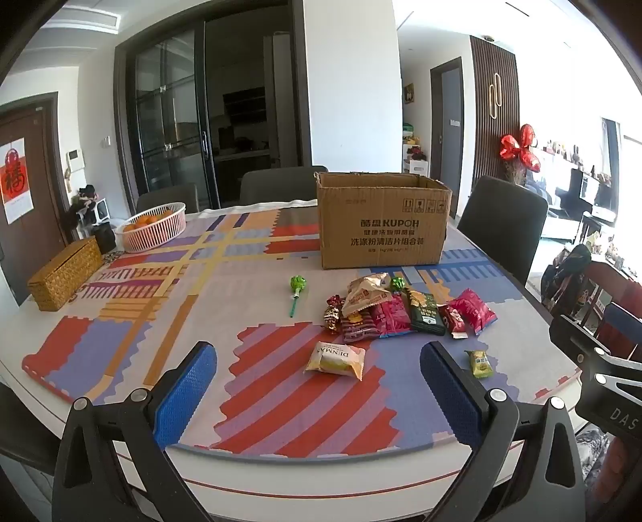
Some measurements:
Operator: How far is it from the cardboard box at (382, 221) over to point (306, 229)?
Robot: 26.8 cm
Operator: Range to the cardboard box at (382, 221)?
Robot: 39.7 cm
Operator: What's the depth to point (181, 382)?
Robot: 7.2 cm
Operator: Which is the closer of the two, point (357, 363) or point (480, 121)?
Robot: point (357, 363)
Operator: is point (323, 373) further away than 50 cm from cam
Yes or no?
Robot: no
